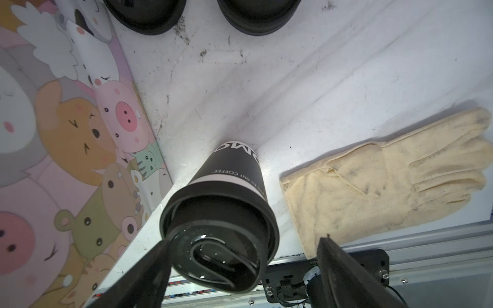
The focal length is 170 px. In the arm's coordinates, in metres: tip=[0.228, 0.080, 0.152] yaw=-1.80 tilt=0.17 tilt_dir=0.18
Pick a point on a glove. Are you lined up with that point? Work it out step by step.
Glove: at (386, 181)
Spot straight below the gripper: (248, 155)
Offset right in the picture ~ 0.178 m
Offset up in the picture ~ -0.027 m
Picture right, in the arm's axes = (cos(yaw), sin(yaw)) = (cos(-1.80), sin(-1.80)) = (-0.227, -0.974)
Picture up, in the arm's axes = (-sin(yaw), cos(yaw)) = (0.974, -0.227)
Move = offset right * picture right + offset up * picture up = 0.178 * (-0.227, -0.974) + (-0.027) * (0.974, -0.227) = (-0.067, -0.167) m
New position = tip + move = (0.228, 0.080) + (-0.067, -0.167) = (0.161, -0.087) m
Length of the move = sqrt((-0.067)**2 + (-0.167)**2) = 0.180 m
Lined up (within 0.02 m)? 0.180 >= 0.02, so no
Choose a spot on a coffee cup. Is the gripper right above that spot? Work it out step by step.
Coffee cup: at (234, 171)
Spot straight below the gripper: (248, 155)
Offset right in the picture ~ -0.008 m
Offset up in the picture ~ 0.024 m (measured parallel to the ground, though from here the point appears below the landing spot)
Picture right, in the arm's axes = (cos(yaw), sin(yaw)) = (cos(-1.80), sin(-1.80)) = (-0.227, -0.974)
Picture up, in the arm's axes = (-sin(yaw), cos(yaw)) = (0.974, -0.227)
Move = offset right * picture right + offset up * picture up = -0.008 * (-0.227, -0.974) + 0.024 * (0.974, -0.227) = (0.025, 0.002) m
New position = tip + move = (0.228, 0.080) + (0.025, 0.002) = (0.253, 0.082) m
Length of the move = sqrt(0.025**2 + 0.002**2) = 0.025 m
Lined up (within 0.02 m)? 0.025 >= 0.02, so no
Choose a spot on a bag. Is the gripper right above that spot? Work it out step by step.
Bag: at (67, 133)
Spot straight below the gripper: (248, 155)
Offset right in the picture ~ -0.120 m
Offset up in the picture ~ 0.050 m
Picture right, in the arm's axes = (cos(yaw), sin(yaw)) = (cos(-1.80), sin(-1.80)) = (-0.227, -0.974)
Picture up, in the arm's axes = (-sin(yaw), cos(yaw)) = (0.974, -0.227)
Move = offset right * picture right + offset up * picture up = -0.120 * (-0.227, -0.974) + 0.050 * (0.974, -0.227) = (0.076, 0.106) m
New position = tip + move = (0.228, 0.080) + (0.076, 0.106) = (0.304, 0.186) m
Length of the move = sqrt(0.076**2 + 0.106**2) = 0.130 m
Lined up (within 0.02 m)? 0.130 >= 0.02, so no
